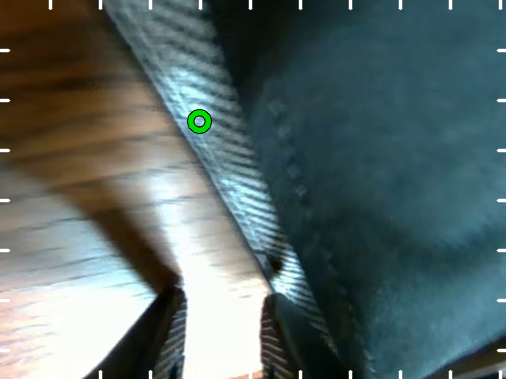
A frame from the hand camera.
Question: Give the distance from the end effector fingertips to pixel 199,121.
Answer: 2.1 in.

